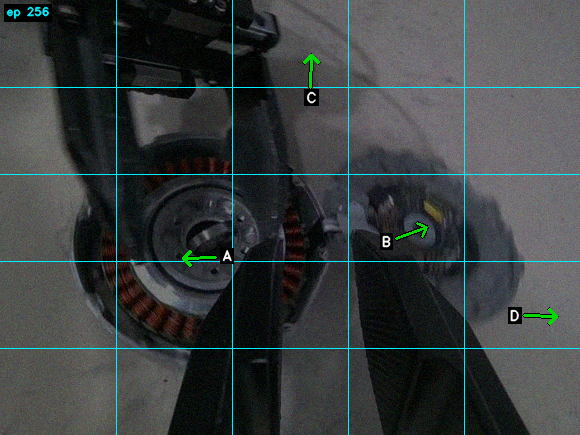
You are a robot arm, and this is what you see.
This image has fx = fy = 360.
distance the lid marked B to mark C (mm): 153
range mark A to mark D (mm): 196
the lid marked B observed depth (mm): 157
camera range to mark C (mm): 246
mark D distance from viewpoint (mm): 189
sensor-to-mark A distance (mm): 135
